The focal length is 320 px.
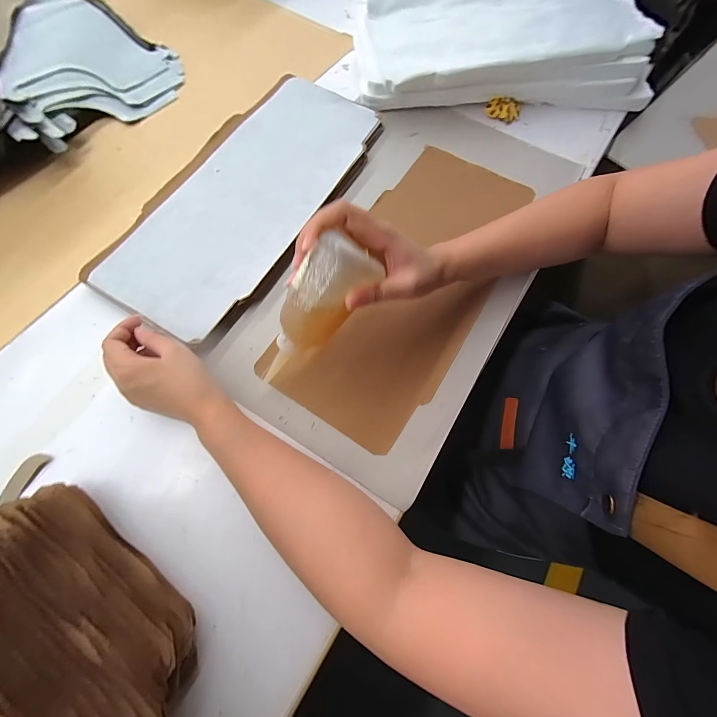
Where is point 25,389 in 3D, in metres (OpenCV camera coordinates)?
(-0.355, 0.033, 0.336)

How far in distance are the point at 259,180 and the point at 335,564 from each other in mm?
435

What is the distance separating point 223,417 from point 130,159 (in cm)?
41.7

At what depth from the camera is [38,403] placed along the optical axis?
0.333 metres

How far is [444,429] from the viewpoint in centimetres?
32.4

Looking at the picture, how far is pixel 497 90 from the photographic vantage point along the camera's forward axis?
472 millimetres

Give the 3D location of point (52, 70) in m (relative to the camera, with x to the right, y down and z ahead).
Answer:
(-0.426, -0.402, 0.439)

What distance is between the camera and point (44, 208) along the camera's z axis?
40.7cm

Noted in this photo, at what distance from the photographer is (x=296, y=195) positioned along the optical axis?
1.348ft

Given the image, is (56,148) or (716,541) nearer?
(716,541)

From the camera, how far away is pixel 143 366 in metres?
0.288

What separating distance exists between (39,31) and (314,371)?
0.668 m

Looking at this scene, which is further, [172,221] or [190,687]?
[172,221]

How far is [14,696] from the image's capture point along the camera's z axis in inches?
5.94

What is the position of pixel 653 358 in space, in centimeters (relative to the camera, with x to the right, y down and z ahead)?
(20.3, 0.0, 21.7)

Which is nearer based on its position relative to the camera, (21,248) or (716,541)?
(716,541)

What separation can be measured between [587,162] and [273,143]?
454 mm

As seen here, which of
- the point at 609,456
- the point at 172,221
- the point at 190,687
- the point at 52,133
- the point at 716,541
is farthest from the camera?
the point at 52,133

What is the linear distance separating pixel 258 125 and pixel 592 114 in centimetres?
52.3

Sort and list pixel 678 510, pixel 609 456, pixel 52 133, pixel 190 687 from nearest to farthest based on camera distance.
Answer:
pixel 678 510 → pixel 609 456 → pixel 190 687 → pixel 52 133

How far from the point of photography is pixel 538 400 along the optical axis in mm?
378

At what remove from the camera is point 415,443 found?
32.2 cm

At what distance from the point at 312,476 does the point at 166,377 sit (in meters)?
0.160
